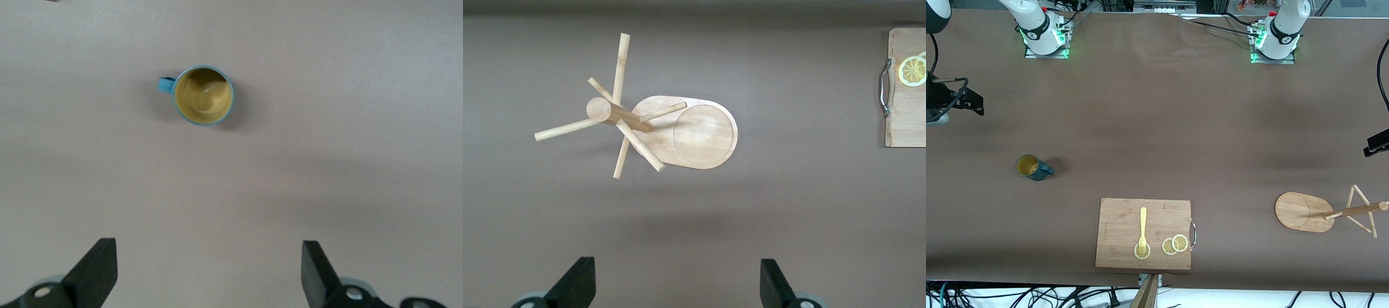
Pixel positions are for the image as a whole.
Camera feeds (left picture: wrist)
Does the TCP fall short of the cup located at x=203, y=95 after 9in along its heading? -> yes
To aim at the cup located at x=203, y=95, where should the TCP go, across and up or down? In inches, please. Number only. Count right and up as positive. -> (-1.3, 3.1)
